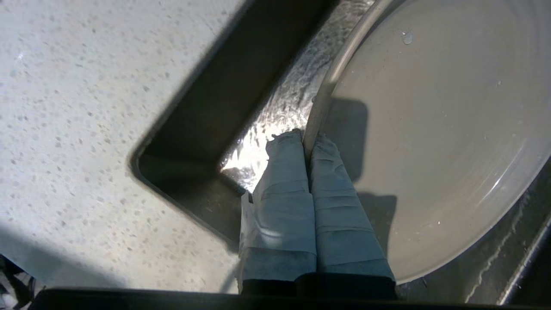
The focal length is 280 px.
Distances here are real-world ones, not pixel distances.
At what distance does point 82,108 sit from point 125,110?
0.106 feet

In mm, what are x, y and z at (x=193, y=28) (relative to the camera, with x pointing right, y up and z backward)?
(-66, 101, -217)

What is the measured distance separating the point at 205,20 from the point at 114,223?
173mm

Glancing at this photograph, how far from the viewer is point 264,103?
436 mm

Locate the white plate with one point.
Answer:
[439,128]

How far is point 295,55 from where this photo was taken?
0.44 metres

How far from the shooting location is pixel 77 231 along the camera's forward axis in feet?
0.70

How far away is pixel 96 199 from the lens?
0.21m

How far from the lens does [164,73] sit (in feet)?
0.70

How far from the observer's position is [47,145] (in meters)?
0.21

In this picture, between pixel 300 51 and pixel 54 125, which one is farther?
pixel 300 51

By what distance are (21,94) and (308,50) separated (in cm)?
36.1

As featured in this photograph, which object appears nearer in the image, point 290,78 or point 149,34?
point 149,34

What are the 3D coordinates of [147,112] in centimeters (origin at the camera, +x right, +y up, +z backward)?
(-10.0, 3.4, -21.2)

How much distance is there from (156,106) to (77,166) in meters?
0.08

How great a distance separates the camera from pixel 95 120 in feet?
0.69

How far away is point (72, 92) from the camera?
0.692ft
